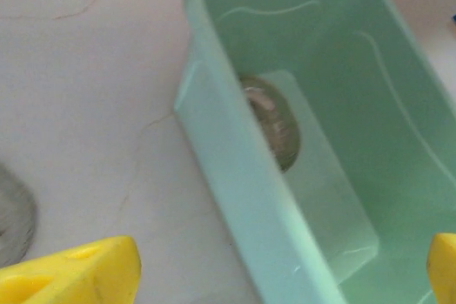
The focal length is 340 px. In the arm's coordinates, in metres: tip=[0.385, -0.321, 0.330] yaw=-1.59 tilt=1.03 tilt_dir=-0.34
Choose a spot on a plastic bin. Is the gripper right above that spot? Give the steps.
Plastic bin: pixel (333, 232)
Spot straight below the gripper: (138, 294)
Error right in the image ~ 0.237 m
Error up in the image ~ 0.081 m
Image right, in the arm's axes = (cos(yaw), sin(yaw)) = (cos(-1.59), sin(-1.59)) = (-0.019, -1.000)
Image up, in the arm's axes = (-sin(yaw), cos(yaw)) = (1.000, -0.019)
Move = error right * image right + error up * image up = 0.237 * (-0.019, -1.000) + 0.081 * (1.000, -0.019) = (0.076, -0.239) m
Target = tip + move = (0.385, -0.321) + (0.076, -0.239) = (0.461, -0.560) m
Length of the move = sqrt(0.076**2 + (-0.239)**2) = 0.251 m
Lined up (within 0.02 m)? 0.251 >= 0.02, so no
